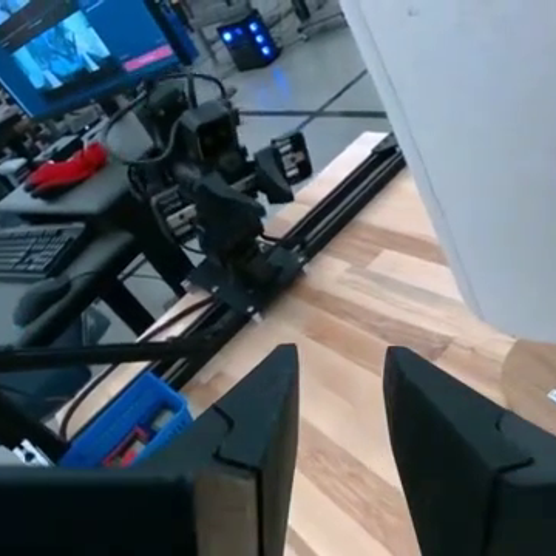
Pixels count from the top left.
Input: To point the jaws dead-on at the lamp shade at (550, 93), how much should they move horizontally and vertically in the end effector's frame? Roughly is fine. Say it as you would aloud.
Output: ten centimetres right / six centimetres up
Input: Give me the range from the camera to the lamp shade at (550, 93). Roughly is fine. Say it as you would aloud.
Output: twenty-one centimetres
